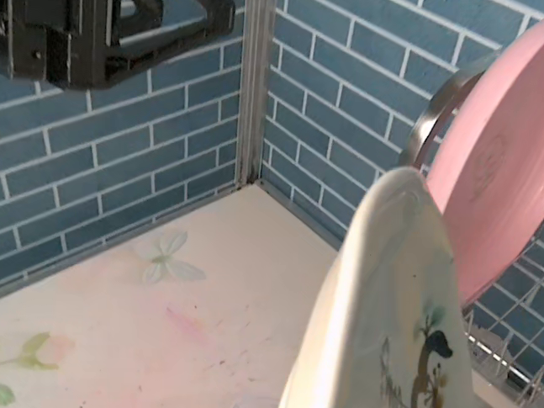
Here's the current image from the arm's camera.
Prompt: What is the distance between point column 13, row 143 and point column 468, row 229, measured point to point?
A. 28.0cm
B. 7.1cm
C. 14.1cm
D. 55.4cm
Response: D. 55.4cm

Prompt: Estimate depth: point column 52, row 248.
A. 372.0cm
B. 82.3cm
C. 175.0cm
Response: B. 82.3cm

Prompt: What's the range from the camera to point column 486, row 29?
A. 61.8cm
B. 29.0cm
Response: A. 61.8cm

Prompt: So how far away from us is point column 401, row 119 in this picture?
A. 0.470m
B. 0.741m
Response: B. 0.741m

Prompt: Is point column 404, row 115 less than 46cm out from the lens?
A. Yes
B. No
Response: B. No

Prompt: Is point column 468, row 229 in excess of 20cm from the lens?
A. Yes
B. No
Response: A. Yes

